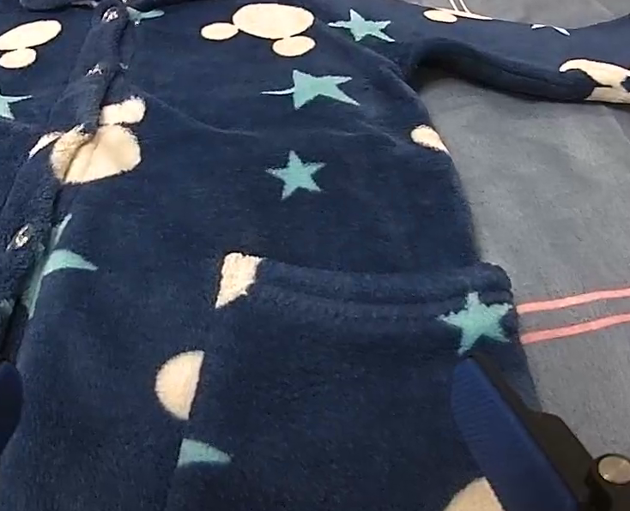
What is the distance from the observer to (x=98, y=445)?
0.15 meters

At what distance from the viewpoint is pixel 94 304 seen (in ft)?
0.61

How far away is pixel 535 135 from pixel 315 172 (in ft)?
0.52

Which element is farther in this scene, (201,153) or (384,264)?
(201,153)

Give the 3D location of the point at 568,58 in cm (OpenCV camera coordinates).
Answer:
(20.1, -14.4, 35.4)

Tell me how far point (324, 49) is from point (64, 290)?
0.25 metres

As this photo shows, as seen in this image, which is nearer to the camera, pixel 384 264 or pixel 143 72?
pixel 384 264

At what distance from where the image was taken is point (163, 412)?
0.16m

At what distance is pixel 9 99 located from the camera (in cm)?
28.9

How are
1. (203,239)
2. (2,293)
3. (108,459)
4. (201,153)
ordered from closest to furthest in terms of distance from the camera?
(108,459) < (2,293) < (203,239) < (201,153)

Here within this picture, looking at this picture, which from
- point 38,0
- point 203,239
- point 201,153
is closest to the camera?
point 203,239

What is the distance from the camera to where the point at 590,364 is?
0.656 feet

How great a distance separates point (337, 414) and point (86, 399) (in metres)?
0.08

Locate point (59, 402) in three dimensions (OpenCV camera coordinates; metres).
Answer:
(-0.084, 0.051, 0.158)

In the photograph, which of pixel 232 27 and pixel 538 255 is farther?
pixel 232 27

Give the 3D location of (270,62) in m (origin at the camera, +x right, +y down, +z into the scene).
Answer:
(-0.028, -0.132, 0.344)

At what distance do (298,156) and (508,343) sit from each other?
0.440ft

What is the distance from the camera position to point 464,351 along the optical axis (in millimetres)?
187

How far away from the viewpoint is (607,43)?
0.36 m

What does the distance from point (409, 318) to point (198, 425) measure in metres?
0.09

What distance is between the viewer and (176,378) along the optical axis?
0.571 feet

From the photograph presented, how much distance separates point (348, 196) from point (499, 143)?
0.12 meters

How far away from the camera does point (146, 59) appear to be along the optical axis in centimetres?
33.7
